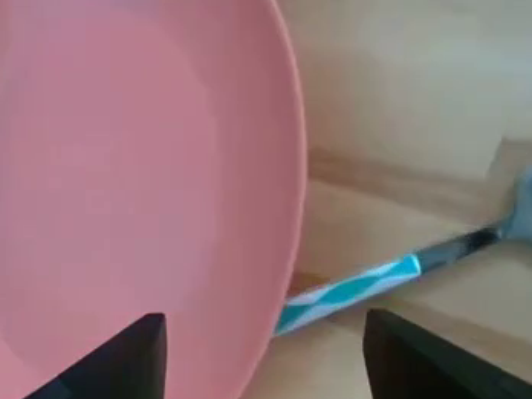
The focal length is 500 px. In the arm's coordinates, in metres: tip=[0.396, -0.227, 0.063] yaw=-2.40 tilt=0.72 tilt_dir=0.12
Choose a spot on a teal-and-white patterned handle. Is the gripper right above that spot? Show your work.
Teal-and-white patterned handle: pixel (358, 286)
Where the gripper would land: (368, 306)
Gap right in the image ~ 0.001 m
Gap up in the image ~ 0.007 m
Image right, in the arm's axes = (cos(yaw), sin(yaw)) = (cos(-2.40), sin(-2.40)) = (-0.737, -0.675)
Image up, in the arm's axes = (-sin(yaw), cos(yaw)) = (0.675, -0.737)
Move = gap right * image right + gap up * image up = 0.001 * (-0.737, -0.675) + 0.007 * (0.675, -0.737) = (0.004, -0.006) m
New position = tip + move = (0.396, -0.227) + (0.004, -0.006) = (0.400, -0.233) m
Distance to move = sqrt(0.004**2 + (-0.006)**2) = 0.007 m
Lined up (within 0.02 m)? 0.007 < 0.02, so yes
